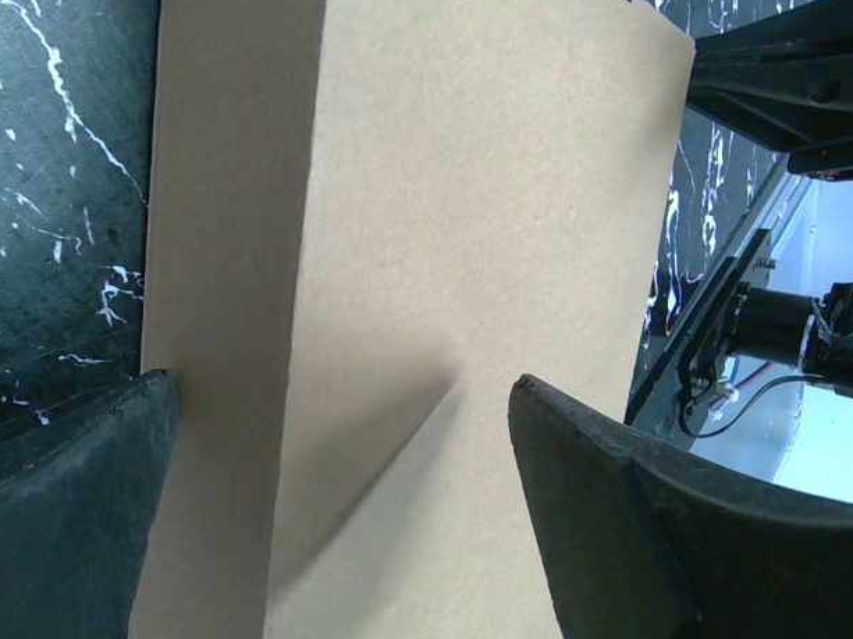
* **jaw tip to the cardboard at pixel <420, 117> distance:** 0.065 metres
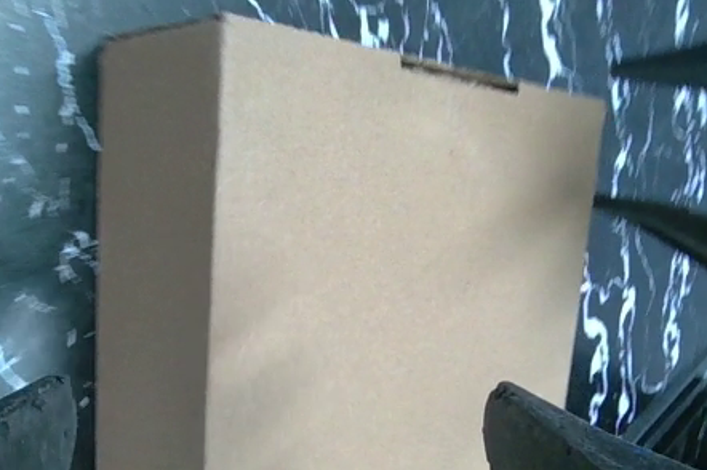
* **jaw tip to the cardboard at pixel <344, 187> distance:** 0.070 metres
